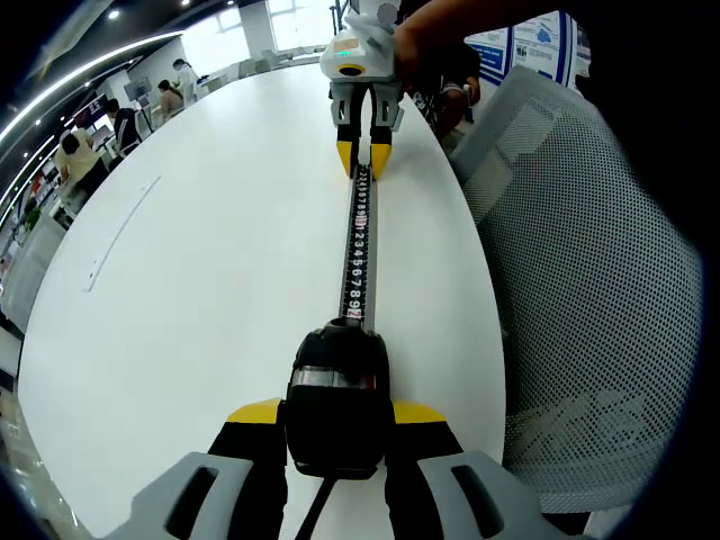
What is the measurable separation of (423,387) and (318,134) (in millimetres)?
422

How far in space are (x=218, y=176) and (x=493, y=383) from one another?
0.465 metres

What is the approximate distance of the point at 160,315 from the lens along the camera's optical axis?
0.207 metres

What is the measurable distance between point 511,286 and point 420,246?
0.105m

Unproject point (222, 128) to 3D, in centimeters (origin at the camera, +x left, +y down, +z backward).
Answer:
(34.0, -42.5, -48.3)

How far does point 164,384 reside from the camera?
6.65 inches

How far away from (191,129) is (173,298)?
727mm

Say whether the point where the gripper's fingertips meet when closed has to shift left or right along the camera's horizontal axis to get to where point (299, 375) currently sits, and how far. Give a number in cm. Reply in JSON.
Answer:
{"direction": "left", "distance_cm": 2.3}

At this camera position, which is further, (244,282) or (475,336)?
(244,282)

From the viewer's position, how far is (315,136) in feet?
1.202

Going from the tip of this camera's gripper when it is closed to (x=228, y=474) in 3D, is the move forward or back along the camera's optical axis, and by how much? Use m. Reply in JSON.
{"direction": "back", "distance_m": 0.068}

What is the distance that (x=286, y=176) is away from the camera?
11.98 inches

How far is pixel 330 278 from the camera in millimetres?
214

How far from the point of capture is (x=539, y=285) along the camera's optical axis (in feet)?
0.549

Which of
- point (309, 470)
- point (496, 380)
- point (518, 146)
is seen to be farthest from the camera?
point (518, 146)

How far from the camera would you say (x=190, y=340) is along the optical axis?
0.629 ft

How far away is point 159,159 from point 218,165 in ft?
1.252

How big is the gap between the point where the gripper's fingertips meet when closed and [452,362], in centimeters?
9.5

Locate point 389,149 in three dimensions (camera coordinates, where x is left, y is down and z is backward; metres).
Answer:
(-0.051, -0.160, -0.246)

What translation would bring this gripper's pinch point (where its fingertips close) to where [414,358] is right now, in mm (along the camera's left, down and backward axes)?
(-49, -2, -57)

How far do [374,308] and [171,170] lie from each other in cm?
55.6

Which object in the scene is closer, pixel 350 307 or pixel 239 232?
pixel 350 307

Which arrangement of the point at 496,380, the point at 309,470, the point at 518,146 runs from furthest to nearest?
the point at 518,146 > the point at 496,380 > the point at 309,470

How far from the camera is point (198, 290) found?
219 mm

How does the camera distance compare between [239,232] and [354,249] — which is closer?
[354,249]

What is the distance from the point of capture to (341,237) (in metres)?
0.236

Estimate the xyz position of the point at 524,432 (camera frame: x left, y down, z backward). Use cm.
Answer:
(-15.1, 12.5, -13.0)
